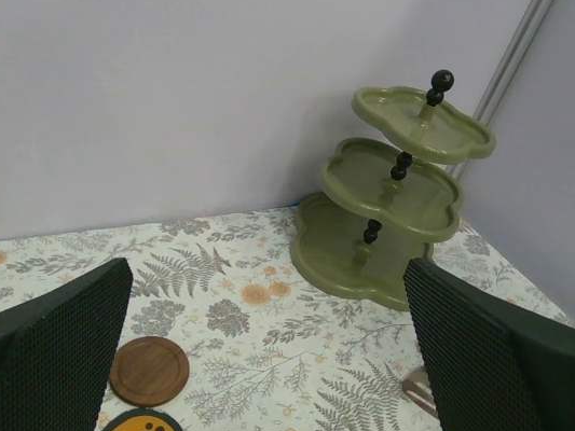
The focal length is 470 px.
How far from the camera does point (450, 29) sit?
0.76m

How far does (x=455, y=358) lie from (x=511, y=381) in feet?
0.08

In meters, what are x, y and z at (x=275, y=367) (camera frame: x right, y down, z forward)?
(-0.015, 0.188, 0.575)

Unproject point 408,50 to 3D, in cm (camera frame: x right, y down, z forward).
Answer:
(19.5, -26.8, 74.8)

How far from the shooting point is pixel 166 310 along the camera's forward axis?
0.60 metres

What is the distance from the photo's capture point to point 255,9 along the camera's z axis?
0.59m

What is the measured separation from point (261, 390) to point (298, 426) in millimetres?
57

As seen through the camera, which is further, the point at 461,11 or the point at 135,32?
the point at 461,11

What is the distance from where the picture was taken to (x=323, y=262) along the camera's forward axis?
2.399 feet

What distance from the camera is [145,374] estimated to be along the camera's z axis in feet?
1.71

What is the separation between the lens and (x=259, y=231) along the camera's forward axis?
774mm

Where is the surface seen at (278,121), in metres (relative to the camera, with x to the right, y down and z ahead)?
(-0.014, -0.147, 0.722)

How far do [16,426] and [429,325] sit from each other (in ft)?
0.33

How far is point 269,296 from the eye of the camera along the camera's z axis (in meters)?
0.66

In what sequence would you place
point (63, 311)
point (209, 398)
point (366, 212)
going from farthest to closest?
point (366, 212) → point (209, 398) → point (63, 311)

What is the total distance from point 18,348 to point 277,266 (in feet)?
2.10

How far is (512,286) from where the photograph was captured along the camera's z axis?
81.5cm

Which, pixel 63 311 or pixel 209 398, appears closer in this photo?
pixel 63 311

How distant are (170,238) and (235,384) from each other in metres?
0.26

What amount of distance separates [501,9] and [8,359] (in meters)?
0.90

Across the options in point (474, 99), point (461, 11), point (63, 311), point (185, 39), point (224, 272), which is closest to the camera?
point (63, 311)

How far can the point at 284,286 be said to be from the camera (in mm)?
689

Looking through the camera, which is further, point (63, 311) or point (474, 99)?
point (474, 99)
